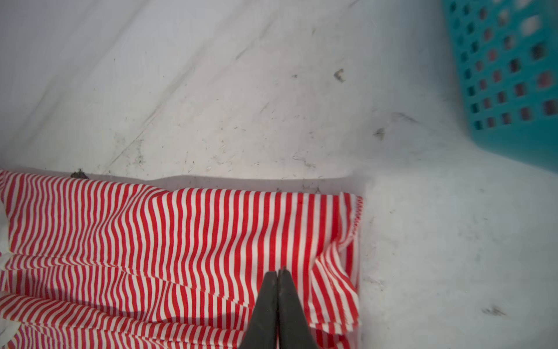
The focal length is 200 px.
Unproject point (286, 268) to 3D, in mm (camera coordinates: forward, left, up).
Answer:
(158, -9, -74)

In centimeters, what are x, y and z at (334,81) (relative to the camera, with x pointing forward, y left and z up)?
(16.7, -5.0, 7.1)

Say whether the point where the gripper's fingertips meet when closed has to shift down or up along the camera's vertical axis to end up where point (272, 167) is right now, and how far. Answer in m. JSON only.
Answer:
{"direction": "up", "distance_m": 0.053}

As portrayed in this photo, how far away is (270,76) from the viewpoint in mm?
179

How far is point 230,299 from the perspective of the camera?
0.585 ft

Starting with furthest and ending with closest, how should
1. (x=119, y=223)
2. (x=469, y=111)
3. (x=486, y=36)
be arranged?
(x=119, y=223) > (x=469, y=111) > (x=486, y=36)

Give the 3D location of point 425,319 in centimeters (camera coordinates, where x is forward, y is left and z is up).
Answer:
(15.4, -11.8, -10.9)

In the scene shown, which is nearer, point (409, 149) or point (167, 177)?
point (409, 149)

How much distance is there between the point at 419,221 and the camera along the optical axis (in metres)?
0.154

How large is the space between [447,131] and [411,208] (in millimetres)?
61

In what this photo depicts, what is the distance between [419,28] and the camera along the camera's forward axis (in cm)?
15.1

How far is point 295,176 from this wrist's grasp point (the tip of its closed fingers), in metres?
0.094

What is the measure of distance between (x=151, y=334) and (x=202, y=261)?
93 millimetres

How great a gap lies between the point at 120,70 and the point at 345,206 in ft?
0.886

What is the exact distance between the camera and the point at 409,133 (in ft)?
0.506

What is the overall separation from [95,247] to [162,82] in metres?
0.185

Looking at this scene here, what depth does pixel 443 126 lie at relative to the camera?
14.9 cm

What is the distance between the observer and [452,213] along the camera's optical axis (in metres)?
0.149

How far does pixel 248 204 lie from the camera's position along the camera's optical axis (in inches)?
6.77

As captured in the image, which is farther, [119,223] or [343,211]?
[119,223]

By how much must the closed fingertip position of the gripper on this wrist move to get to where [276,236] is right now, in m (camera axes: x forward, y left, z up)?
(0.067, 0.000, 0.000)

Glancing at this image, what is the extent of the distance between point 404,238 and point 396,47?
0.142m

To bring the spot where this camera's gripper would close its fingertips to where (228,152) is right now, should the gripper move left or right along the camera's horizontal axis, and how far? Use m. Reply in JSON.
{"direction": "left", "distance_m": 0.046}

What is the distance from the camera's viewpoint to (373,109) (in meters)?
0.160

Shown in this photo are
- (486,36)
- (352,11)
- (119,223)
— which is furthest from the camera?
(119,223)
